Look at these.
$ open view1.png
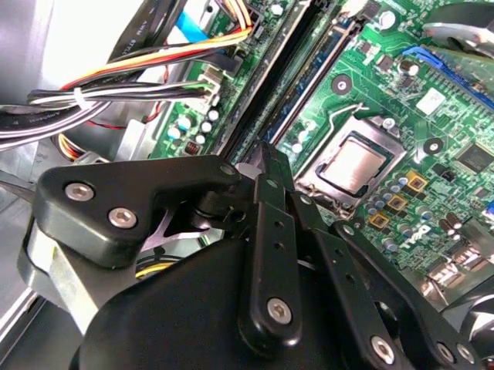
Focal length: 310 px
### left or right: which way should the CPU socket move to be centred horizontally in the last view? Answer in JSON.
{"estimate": "left"}

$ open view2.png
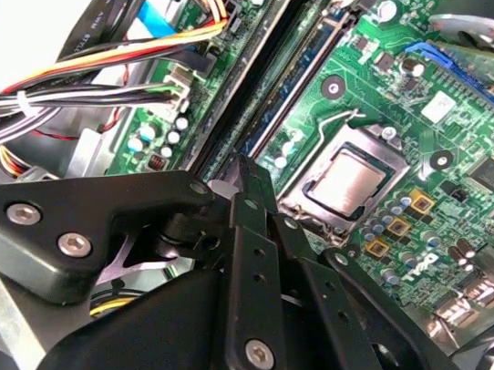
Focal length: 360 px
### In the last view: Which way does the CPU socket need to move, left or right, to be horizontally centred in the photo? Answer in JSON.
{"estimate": "left"}

